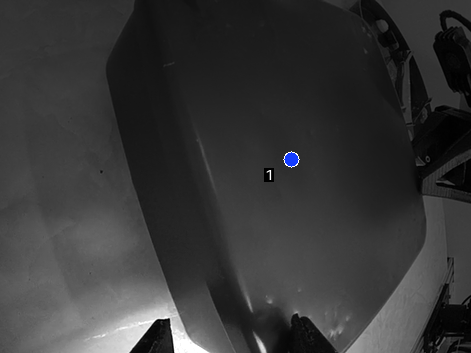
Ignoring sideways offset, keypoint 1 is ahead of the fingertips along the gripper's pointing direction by 3cm.
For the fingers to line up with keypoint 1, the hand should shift 2cm right.
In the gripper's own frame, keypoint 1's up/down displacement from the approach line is 5cm up.
